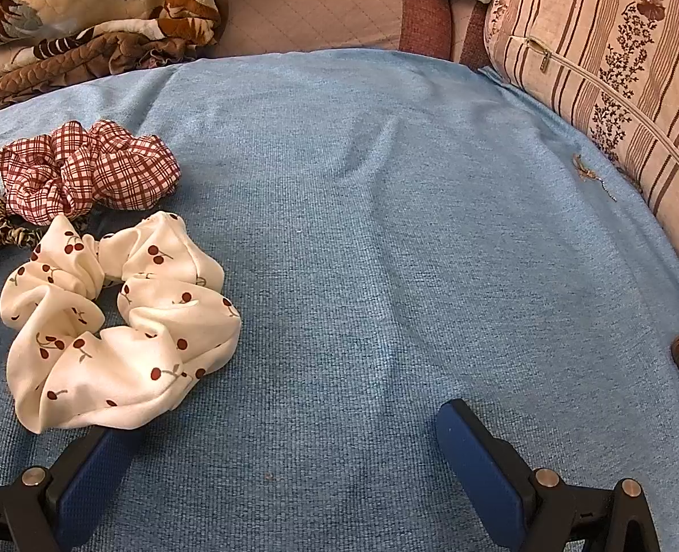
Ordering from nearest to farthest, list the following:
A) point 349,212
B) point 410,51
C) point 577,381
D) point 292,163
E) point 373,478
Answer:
point 373,478
point 577,381
point 349,212
point 292,163
point 410,51

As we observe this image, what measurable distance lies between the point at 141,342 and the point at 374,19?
19.79 inches

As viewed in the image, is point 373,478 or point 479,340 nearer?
point 373,478

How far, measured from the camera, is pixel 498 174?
227mm

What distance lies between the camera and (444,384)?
119 millimetres

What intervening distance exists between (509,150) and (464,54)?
1.106ft

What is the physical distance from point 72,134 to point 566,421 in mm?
260

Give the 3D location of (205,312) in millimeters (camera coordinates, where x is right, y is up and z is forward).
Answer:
(-40, -11, 100)

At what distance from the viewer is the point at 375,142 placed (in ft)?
0.731

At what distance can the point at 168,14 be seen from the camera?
0.309 meters

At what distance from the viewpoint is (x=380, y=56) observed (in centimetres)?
38.8

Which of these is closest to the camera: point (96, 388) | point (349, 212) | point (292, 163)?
point (96, 388)

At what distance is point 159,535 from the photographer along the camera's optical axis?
0.231 ft

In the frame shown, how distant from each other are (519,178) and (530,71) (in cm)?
26.1

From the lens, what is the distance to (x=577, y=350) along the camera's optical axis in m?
0.138

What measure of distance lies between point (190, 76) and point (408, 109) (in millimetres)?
213

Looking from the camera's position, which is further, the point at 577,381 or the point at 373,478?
the point at 577,381

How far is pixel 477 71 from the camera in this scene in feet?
1.582

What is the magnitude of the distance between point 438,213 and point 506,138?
0.164 meters

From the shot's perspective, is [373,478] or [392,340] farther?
[392,340]

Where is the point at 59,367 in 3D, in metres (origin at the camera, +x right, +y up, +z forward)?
(-0.077, -0.025, 0.072)

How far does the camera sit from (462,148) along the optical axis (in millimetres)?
241

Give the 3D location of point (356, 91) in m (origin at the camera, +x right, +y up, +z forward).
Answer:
(0.020, 0.166, 0.285)
